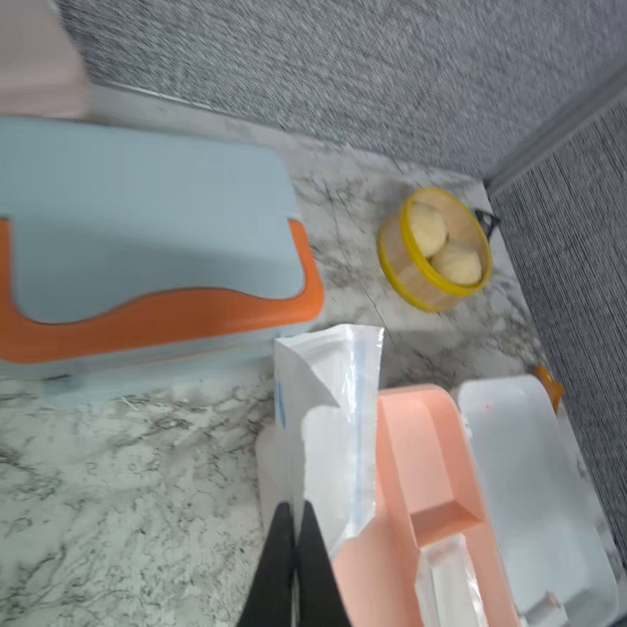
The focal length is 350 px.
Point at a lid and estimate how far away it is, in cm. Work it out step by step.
Location: (140, 236)
Endpoints: (142, 131), (151, 346)
Size in pixels = sqrt((151 - 142)**2 + (346 - 131)**2) = 215 px
Actual size ~ 14.2 cm
Distance from the camera = focal length * actual size / size in pixels = 350 * 14.2 / 215 = 23.1 cm
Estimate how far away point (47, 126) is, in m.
0.216
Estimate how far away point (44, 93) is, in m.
0.239
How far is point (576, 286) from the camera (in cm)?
62.4
